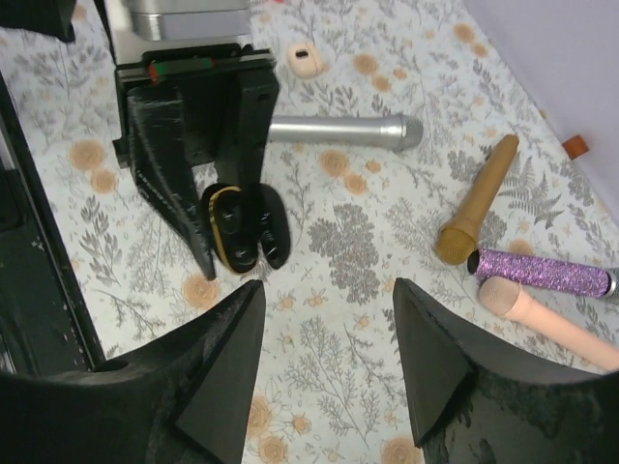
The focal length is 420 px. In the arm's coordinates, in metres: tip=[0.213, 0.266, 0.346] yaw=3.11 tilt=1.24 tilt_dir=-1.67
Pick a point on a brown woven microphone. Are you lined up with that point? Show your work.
Brown woven microphone: pixel (456, 246)
Where the gripper would land, going straight down: (268, 360)
Gap right in the image ≈ 0.223 m
Gap up in the image ≈ 0.137 m
Image right, in the arm's axes = (cos(yaw), sin(yaw)) = (cos(3.11), sin(3.11)) = (-1.000, 0.032)
Image up, in the arm's axes = (-sin(yaw), cos(yaw)) = (-0.032, -1.000)
Move = gap right · image right + gap up · image up = 0.223 · (-1.000, 0.032) + 0.137 · (-0.032, -1.000) = (-0.227, -0.130) m
Target = tip + move = (0.213, 0.266) + (-0.227, -0.130) = (-0.014, 0.136) m
Length of the move = √((-0.227)² + (-0.130)²) = 0.262 m
Lined up (within 0.02 m)? 0.262 ≥ 0.02, so no
